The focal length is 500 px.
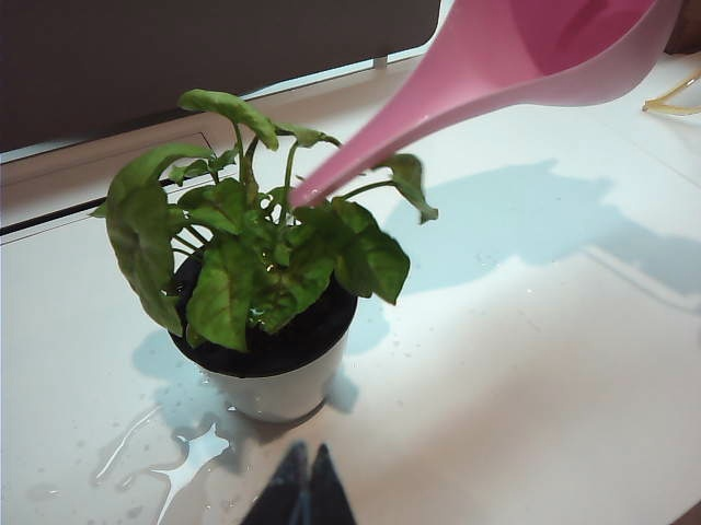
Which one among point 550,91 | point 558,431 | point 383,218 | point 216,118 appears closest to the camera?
point 550,91

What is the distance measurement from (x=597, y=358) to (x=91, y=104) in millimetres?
660

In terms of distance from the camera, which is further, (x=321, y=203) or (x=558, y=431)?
(x=558, y=431)

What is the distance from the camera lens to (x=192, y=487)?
386mm

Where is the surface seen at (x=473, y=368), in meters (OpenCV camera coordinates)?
(0.105, 0.096, 0.460)

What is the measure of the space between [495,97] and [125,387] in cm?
38.2

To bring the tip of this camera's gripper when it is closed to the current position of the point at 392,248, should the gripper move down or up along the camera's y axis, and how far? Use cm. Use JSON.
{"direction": "up", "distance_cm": 4.7}

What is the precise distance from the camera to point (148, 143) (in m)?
0.68

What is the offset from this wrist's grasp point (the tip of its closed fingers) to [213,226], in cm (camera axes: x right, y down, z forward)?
(-7.1, -5.8, 17.8)

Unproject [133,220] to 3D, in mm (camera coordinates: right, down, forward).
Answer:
(-91, -18, 200)

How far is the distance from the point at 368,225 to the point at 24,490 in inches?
13.47

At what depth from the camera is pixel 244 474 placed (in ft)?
1.29

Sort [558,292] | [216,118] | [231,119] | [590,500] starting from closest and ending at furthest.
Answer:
[231,119], [590,500], [558,292], [216,118]

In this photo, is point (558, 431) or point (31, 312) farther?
point (31, 312)

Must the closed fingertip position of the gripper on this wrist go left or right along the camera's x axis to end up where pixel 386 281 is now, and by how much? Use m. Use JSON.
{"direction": "right", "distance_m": 0.024}

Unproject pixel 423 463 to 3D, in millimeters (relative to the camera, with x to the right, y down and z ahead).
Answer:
(51, 161, 402)

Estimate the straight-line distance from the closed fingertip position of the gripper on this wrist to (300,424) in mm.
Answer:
343

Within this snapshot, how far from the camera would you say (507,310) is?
0.51 meters

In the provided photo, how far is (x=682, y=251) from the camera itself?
566 millimetres

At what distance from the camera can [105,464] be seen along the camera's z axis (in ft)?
1.30

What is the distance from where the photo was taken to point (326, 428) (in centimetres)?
41.9

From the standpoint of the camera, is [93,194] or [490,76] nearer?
[490,76]

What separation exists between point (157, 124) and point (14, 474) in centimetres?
48.7

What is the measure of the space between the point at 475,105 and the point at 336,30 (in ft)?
1.70

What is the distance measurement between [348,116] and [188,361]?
1.439 ft

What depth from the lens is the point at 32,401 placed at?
0.43 metres

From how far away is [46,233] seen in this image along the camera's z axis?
1.849 ft
